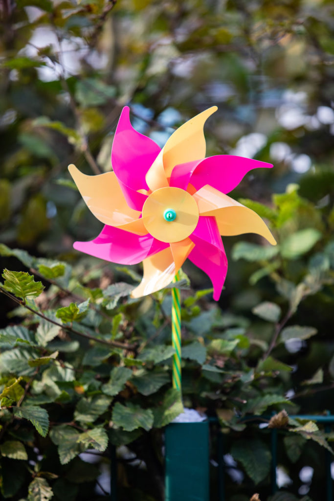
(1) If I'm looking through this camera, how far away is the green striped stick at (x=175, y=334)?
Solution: ~74.4 centimeters
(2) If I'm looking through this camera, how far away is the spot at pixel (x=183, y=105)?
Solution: ~132.8 centimeters
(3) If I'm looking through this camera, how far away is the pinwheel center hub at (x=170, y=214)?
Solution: ~69.9 centimeters
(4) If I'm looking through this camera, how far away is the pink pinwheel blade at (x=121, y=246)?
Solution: ~73.5 centimeters
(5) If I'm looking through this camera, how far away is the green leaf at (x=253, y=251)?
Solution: ~97.0 centimeters
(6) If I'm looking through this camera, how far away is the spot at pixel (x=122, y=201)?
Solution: ~74.3 centimeters
